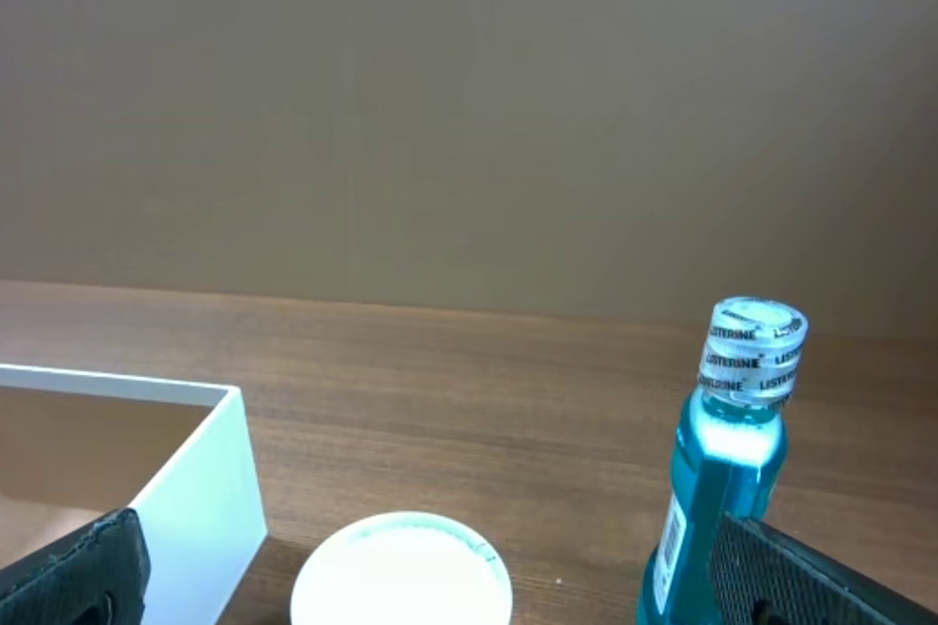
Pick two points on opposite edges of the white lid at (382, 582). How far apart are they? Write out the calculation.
Actual span ~ 8.0 cm
Opposite edges: (296, 582), (509, 582)
Apparent span = 509 - 296 = 213 px
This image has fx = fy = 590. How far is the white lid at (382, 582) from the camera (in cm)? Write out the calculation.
Distance from the camera = focal length * actual span / apparent span = 590 * 8.0 / 213 = 22.2 cm
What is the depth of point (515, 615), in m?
0.299
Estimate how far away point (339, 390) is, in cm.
49.4
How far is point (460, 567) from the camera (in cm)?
22.6
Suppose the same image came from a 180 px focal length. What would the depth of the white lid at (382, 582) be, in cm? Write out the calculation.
Distance from the camera = focal length * actual span / apparent span = 180 * 8.0 / 213 = 6.8 cm
